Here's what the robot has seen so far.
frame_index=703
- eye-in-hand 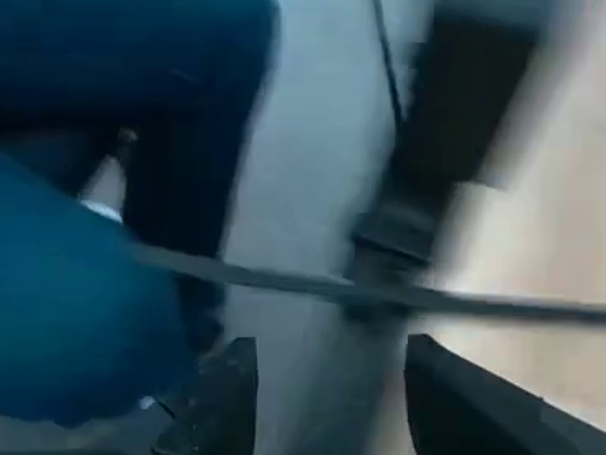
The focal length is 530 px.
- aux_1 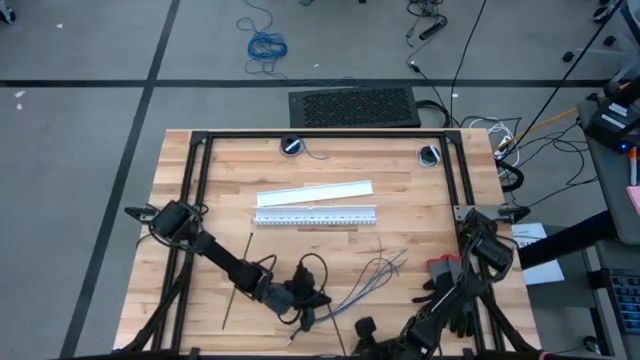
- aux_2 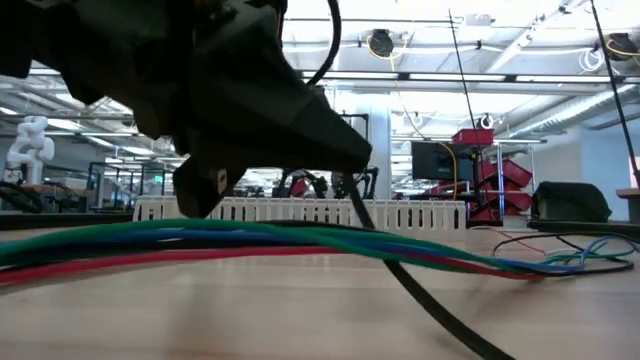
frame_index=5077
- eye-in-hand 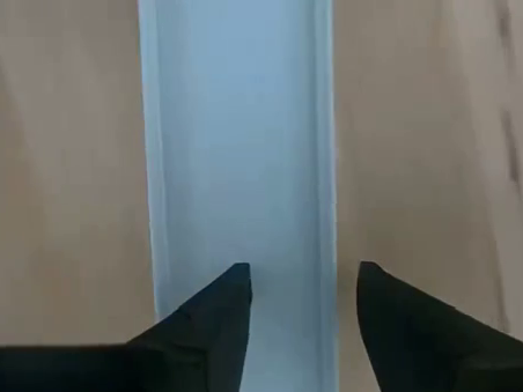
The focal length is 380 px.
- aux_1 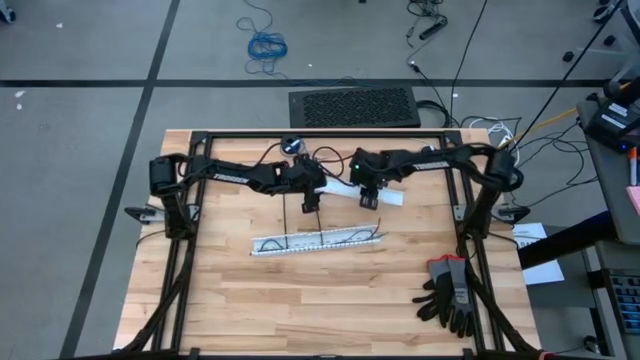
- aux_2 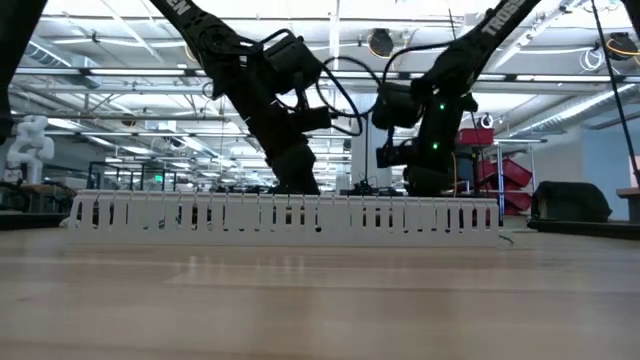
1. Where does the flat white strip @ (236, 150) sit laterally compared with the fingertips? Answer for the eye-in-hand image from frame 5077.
1.9 cm left
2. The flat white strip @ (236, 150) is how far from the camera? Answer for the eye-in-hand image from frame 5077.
Roughly 11.2 cm
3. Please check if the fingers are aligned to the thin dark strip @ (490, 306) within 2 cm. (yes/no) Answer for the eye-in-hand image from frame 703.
No
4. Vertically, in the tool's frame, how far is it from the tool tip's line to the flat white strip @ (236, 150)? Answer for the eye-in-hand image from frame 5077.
3.3 cm up
